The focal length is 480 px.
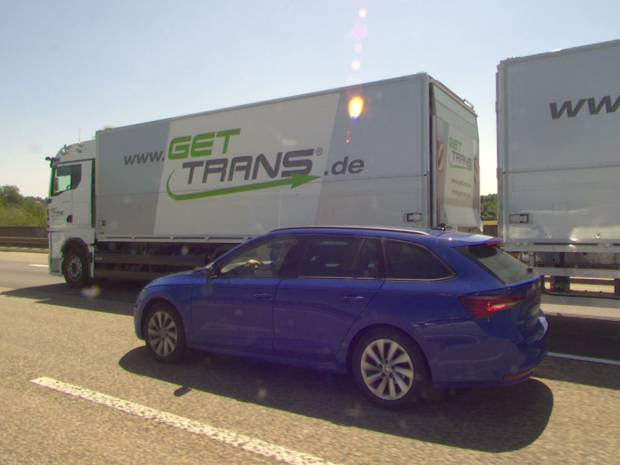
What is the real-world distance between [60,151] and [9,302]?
4352 mm

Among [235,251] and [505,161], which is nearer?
[235,251]

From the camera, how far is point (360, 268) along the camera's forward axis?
4.16 metres

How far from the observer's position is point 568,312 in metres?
8.22

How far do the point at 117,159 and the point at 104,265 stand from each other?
2.42 m

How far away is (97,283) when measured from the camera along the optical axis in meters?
13.0

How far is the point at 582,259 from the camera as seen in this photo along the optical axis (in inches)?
249

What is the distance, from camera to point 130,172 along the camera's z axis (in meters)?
10.9

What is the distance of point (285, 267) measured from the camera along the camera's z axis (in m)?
4.91

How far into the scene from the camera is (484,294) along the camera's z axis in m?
3.60

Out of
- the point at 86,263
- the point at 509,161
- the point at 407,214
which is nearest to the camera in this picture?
the point at 509,161

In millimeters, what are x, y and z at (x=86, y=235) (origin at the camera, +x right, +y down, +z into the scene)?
(-5371, 67, 11929)

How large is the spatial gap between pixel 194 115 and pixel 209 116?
0.37m

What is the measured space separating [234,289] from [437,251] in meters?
2.03

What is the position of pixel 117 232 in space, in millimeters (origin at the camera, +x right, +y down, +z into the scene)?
(-4350, -8, 11197)

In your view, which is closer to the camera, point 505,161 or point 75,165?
point 505,161

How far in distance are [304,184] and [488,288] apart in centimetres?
505

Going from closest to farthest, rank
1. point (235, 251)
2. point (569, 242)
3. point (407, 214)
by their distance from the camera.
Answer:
point (235, 251) < point (569, 242) < point (407, 214)

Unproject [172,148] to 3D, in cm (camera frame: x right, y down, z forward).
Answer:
(-283, -168, 1016)

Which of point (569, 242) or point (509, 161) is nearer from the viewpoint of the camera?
point (569, 242)

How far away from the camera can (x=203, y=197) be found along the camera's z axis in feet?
31.8

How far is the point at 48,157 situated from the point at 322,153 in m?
7.99

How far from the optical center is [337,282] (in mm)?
4229
